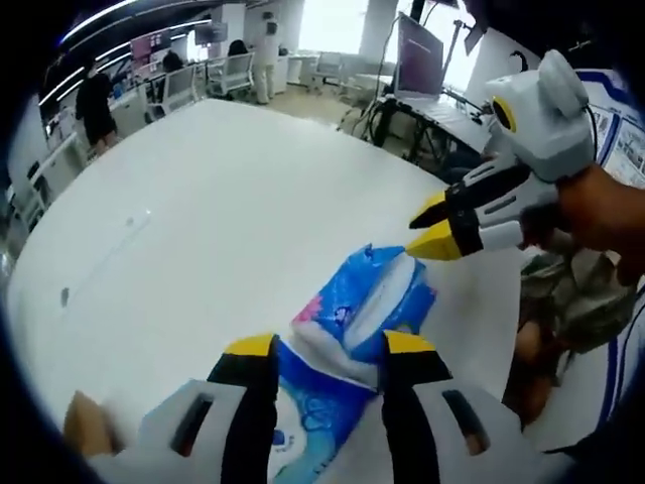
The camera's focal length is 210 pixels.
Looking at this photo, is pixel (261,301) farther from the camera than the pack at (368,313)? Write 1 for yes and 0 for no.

1

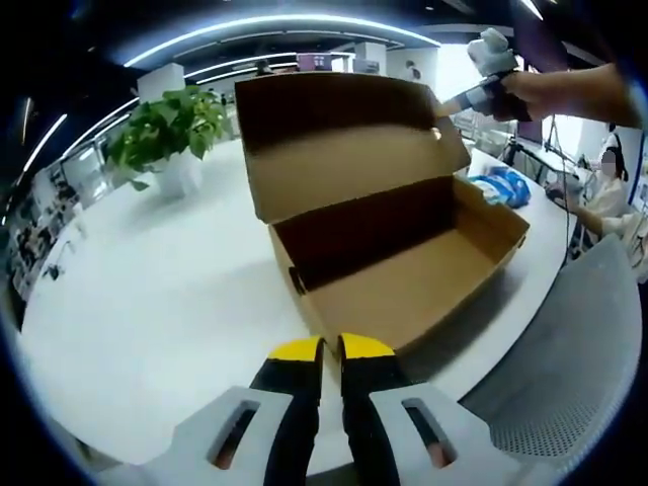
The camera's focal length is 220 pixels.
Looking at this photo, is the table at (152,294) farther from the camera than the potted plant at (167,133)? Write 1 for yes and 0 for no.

0

